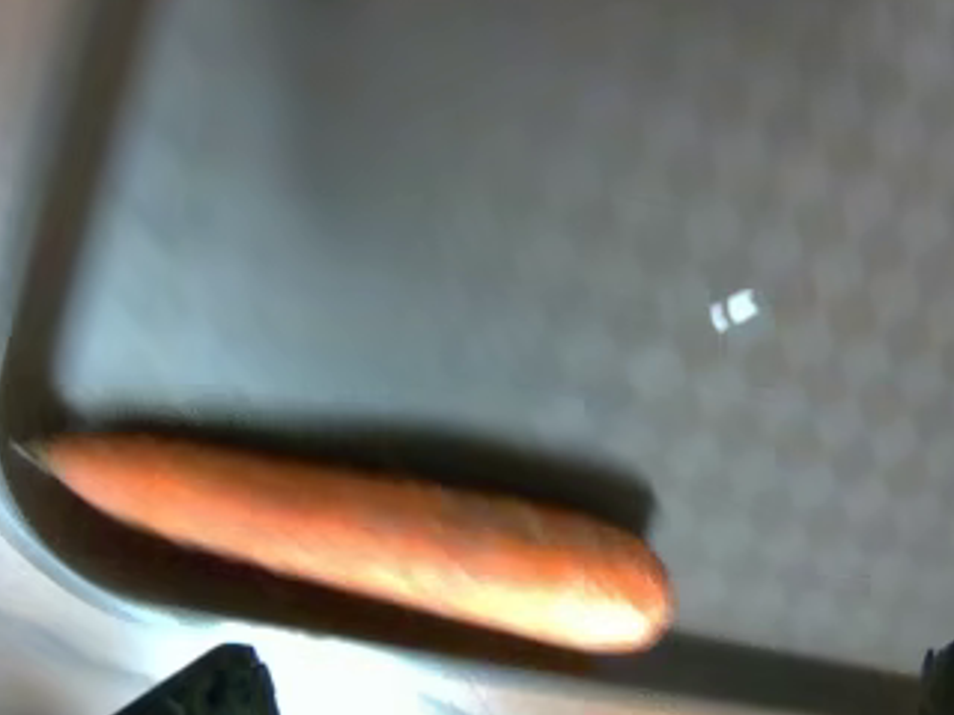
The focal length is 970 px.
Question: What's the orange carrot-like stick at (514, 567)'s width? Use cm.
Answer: Approximately 2.4 centimeters.

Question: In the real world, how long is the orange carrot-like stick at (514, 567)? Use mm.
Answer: Approximately 134 millimeters.

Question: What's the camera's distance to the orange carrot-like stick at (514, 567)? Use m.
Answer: Approximately 0.205 meters.

